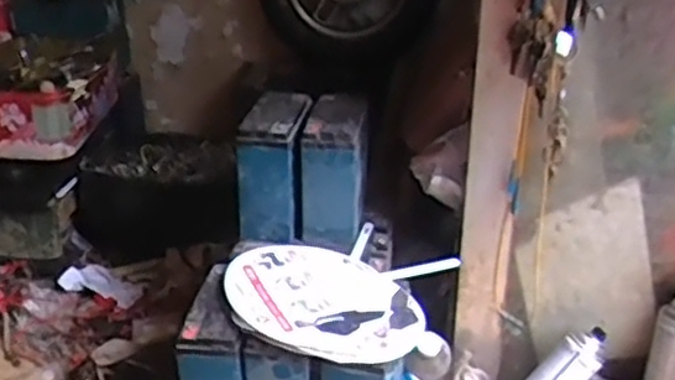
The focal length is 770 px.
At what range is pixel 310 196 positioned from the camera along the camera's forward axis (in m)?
1.102

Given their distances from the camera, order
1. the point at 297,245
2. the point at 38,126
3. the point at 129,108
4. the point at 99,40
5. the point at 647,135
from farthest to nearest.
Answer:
the point at 129,108
the point at 99,40
the point at 38,126
the point at 297,245
the point at 647,135

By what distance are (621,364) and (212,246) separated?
2.753 feet

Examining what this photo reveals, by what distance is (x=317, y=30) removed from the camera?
1.768 m

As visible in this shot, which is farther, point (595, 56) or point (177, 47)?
point (177, 47)

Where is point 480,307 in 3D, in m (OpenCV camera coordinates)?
(0.207, 0.170, 1.124)

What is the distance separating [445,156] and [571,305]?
289 millimetres

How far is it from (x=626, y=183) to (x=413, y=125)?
0.318 metres

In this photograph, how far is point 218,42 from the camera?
1866 mm

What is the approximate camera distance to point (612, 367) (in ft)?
3.730

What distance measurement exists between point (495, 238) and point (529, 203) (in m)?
0.071

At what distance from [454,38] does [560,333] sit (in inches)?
18.29

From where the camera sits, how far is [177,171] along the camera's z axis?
161.3cm

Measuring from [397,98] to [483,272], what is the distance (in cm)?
32.8

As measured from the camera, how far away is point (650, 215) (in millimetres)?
1062

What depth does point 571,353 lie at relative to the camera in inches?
42.24

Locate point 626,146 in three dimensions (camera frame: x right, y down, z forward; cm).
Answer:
(38.4, -5.8, 102.8)

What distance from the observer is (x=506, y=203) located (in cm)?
105.9

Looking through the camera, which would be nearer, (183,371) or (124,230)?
(183,371)

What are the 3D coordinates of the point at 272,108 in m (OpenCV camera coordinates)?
(-0.096, -0.121, 1.143)

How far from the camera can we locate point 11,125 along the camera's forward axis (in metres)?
1.351

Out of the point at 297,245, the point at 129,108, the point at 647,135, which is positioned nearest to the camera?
the point at 647,135

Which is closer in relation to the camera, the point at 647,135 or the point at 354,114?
the point at 647,135
